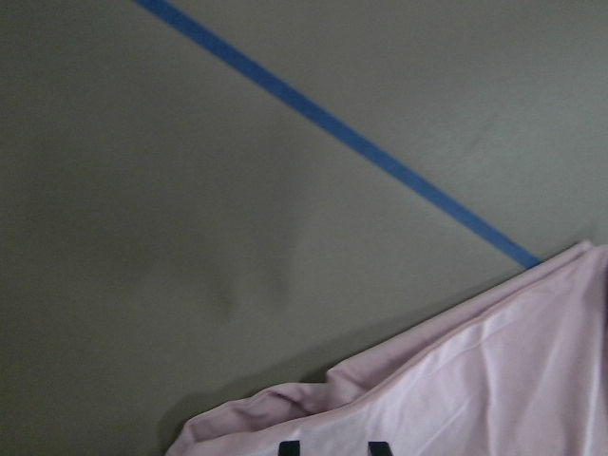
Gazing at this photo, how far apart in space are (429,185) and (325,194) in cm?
6.3

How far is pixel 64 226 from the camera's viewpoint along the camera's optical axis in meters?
0.209

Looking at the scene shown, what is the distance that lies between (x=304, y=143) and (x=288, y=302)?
8.5cm

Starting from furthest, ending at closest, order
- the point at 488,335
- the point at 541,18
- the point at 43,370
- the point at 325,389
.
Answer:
the point at 541,18
the point at 488,335
the point at 325,389
the point at 43,370

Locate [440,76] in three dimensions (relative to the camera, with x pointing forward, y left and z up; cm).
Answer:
(25.9, -8.0, 9.0)

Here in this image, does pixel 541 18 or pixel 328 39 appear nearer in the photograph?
pixel 328 39

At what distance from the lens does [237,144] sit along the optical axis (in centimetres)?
23.0

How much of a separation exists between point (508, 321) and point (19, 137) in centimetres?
27.7

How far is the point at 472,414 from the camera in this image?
0.252 m

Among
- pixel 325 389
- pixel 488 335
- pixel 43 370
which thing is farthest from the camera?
pixel 488 335

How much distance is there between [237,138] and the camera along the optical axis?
0.230m

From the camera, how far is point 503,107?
0.881 feet

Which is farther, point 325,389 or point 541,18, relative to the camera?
point 541,18

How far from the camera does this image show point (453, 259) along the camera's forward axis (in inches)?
10.03

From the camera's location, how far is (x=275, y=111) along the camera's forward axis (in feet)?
0.772

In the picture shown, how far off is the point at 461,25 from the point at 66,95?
0.729ft

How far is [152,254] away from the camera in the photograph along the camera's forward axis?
218mm

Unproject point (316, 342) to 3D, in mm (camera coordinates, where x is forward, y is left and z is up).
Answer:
(234, -7, -59)

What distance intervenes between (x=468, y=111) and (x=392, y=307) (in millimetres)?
124

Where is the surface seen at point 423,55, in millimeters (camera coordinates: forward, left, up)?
(257, -69, 102)

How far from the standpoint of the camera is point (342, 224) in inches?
9.48

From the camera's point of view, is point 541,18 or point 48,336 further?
point 541,18

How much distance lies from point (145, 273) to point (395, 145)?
150mm
